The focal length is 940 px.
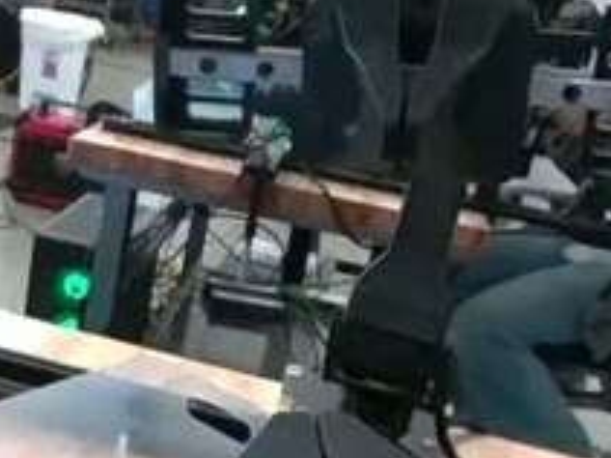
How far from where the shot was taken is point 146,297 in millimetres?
2208

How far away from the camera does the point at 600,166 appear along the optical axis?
327 mm

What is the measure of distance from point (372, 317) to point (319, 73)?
356mm

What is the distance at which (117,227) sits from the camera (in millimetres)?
1822

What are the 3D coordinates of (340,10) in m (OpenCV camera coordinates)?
(0.010, -0.068, 0.301)

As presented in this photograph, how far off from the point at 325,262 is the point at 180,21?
2.504 metres

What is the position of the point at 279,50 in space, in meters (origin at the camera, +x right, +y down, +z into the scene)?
(-0.010, -0.060, 0.326)

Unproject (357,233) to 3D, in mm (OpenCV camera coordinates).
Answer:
(89, 10, 1684)

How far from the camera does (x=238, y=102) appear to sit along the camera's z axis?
34.2 cm

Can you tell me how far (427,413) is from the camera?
27.33 inches

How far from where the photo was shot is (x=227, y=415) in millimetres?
646

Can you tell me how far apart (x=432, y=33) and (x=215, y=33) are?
7.6 centimetres

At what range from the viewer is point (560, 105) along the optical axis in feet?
1.044

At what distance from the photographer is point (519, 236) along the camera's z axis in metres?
1.809

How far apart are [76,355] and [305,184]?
3.107ft

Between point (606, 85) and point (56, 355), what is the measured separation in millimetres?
598

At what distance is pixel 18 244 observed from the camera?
138.23 inches
